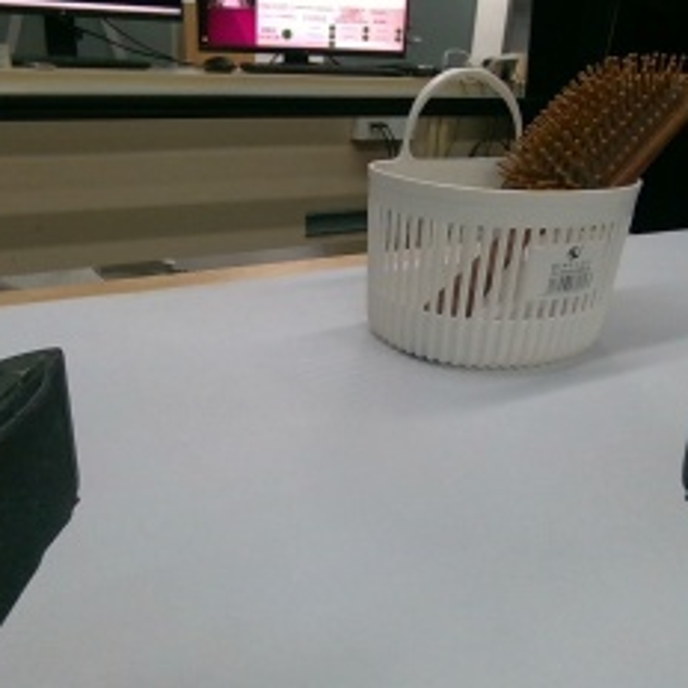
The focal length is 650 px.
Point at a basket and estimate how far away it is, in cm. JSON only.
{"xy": [493, 259], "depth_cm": 33.4}
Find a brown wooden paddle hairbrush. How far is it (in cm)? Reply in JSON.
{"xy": [615, 117], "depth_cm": 38.5}
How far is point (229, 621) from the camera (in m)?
0.197
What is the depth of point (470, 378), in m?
0.355
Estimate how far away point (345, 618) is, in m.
0.199
